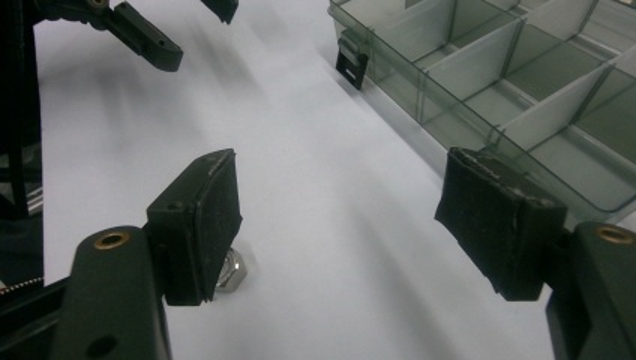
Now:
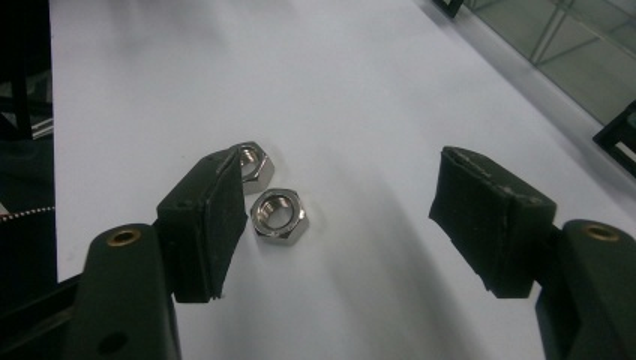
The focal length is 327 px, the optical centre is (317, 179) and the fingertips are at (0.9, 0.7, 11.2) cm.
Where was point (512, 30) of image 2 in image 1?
[401, 98]
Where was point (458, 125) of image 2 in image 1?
[376, 172]
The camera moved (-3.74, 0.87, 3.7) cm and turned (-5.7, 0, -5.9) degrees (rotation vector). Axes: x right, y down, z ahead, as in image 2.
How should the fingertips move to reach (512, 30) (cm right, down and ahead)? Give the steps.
In image 1: (401, 98)
Lens distortion: small
With the camera's turn undone = (401, 98) rotated by (5.7, 0, 5.9) degrees = (413, 72)
Shift in x = 413 - 512 = -99 px
Pixels from centre = 413 - 317 = 96 px
Depth = (focal length * move right - pixels from centre * move ahead) / shift = (327 * (-3.74) - 96 * 3.7) / (-99) = (-1222.98 - 355.2) / (-99) = -1578.18 / (-99) = 15.9 cm
Right of the camera = (x - centre x) * depth / focal length = (512 - 317) * 15.9 / 327 = 9.5 cm
Down from the camera = (y - centre y) * depth / focal length = (30 - 179) * 15.9 / 327 = -7.2 cm
From the fingertips = (right, down, depth) - fingertips = (9.5, -7.2, 15.9) - (0.9, 0.7, 11.2) = (8.6, -7.9, 4.7) cm
Between the fingers? no
